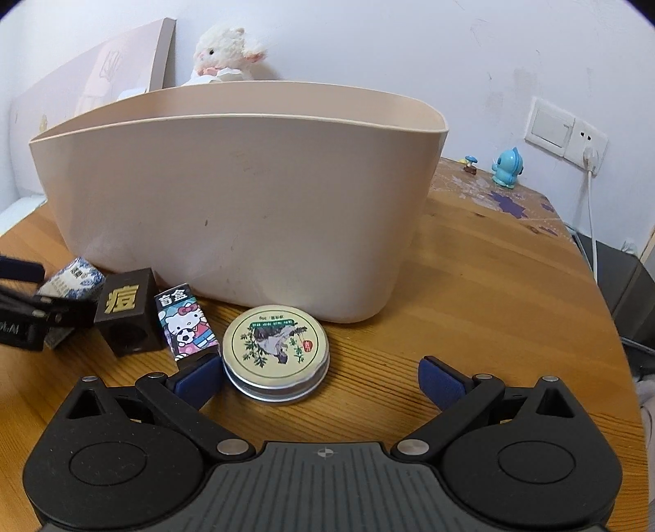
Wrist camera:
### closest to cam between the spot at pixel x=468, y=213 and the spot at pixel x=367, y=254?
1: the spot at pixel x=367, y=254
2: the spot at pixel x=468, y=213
1

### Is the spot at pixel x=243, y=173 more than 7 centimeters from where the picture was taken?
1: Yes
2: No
1

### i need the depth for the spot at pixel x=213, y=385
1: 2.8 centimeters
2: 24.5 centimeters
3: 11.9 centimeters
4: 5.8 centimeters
3

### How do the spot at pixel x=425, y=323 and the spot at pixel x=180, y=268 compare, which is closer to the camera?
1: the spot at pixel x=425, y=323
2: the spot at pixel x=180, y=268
2

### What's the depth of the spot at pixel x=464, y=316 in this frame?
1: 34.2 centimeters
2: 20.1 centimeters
2

